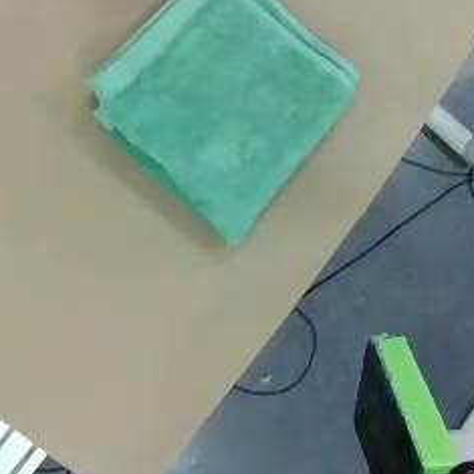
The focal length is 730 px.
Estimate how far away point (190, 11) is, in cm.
59.6
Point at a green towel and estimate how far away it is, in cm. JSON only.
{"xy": [220, 93], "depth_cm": 58.7}
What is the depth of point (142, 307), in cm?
58.8
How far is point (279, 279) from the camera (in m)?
0.610
